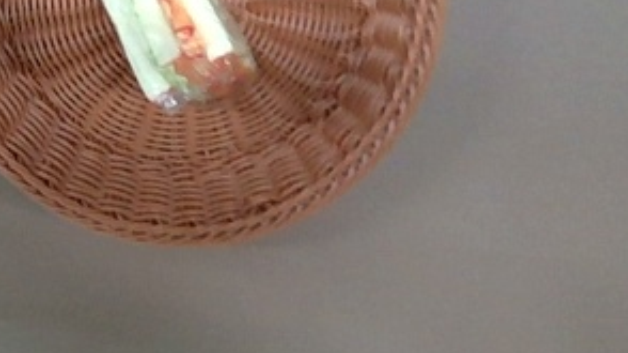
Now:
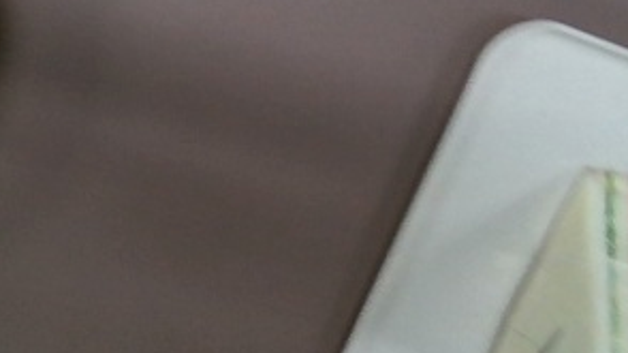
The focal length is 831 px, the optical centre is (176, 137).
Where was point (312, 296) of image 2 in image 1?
out of view
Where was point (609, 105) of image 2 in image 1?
out of view
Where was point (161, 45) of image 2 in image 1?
[562, 8]
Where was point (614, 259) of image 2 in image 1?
out of view
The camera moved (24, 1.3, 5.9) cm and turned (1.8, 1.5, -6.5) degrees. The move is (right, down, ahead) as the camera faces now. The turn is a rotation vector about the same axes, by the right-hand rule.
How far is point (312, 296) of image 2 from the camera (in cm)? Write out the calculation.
Match in image 1: out of view, so can't triangulate
Depth ≈ 49.3 cm
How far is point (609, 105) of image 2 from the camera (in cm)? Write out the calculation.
Match in image 1: out of view, so can't triangulate
Depth ≈ 45.4 cm
